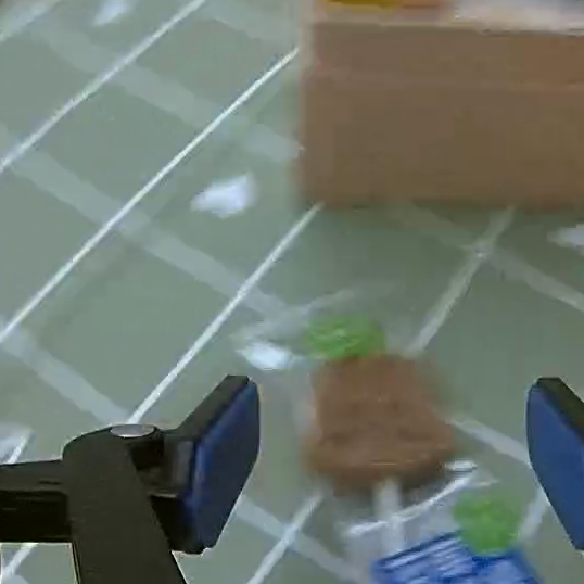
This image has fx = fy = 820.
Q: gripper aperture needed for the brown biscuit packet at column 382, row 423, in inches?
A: That'd be about 1.3in.
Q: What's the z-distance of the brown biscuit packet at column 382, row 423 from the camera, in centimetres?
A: Approximately 19.6cm.
